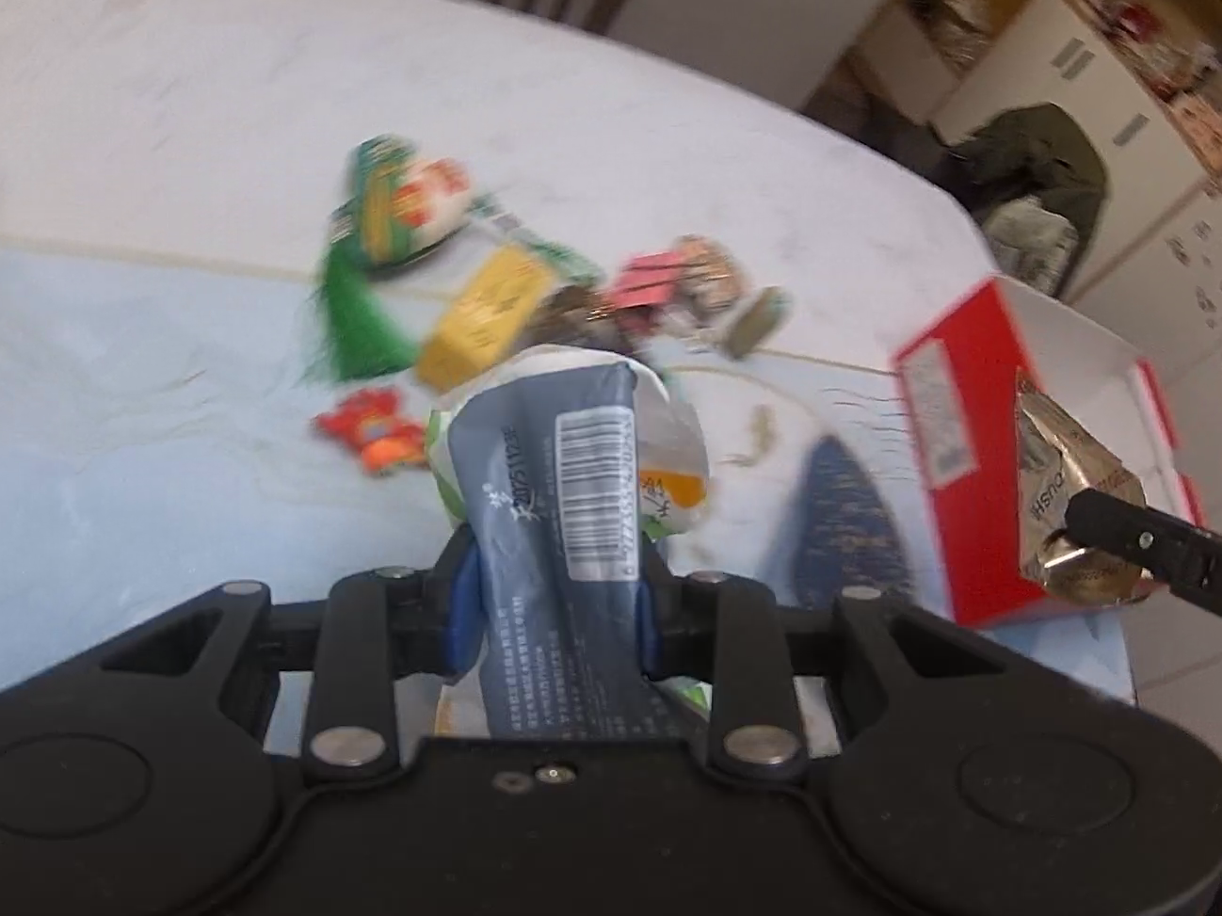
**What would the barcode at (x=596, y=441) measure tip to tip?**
3.1 cm.

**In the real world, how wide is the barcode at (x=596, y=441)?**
1.4 cm.

